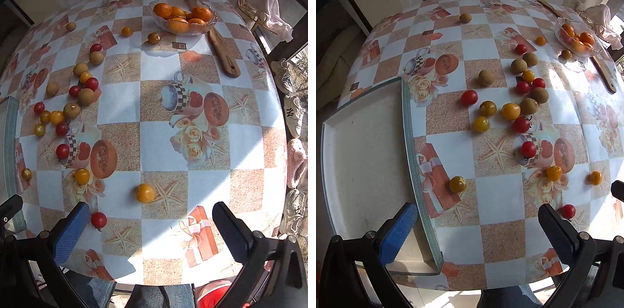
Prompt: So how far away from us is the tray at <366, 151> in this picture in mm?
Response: 200

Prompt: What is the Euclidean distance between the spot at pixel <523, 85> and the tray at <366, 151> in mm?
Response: 267

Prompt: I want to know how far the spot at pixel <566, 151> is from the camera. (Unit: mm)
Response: 188

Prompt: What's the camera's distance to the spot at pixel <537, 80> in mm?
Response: 189

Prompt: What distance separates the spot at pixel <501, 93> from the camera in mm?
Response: 206

